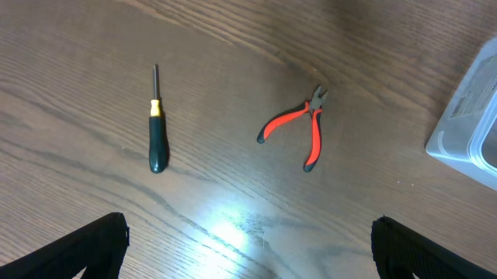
Operator: If you push the pliers located at x=311, y=105 sideways from its right side, as seen from the camera, does it move toward the gripper or away from the gripper?
Robot: toward the gripper
Operator: If someone looked at this image through the back of the sheet, on which side of the screwdriver located at x=158, y=150 would they see the pliers located at x=311, y=105, left or right?
Robot: left
Operator: Reading the camera's view from left to right, is the gripper reached before the screwdriver located at x=158, y=150?
Robot: no
